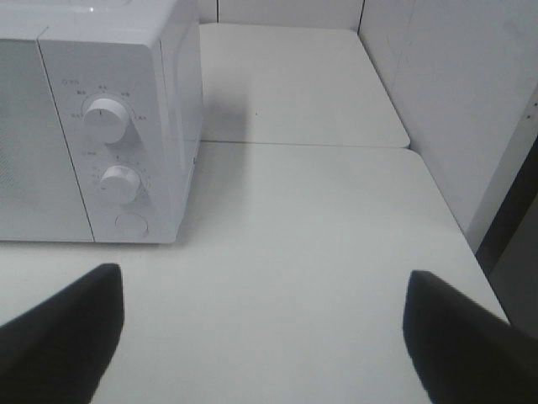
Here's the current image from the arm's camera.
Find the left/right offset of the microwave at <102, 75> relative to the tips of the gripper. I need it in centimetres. It's 13.8 cm left.
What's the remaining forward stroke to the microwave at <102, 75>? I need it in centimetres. That'd be 27.7 cm.
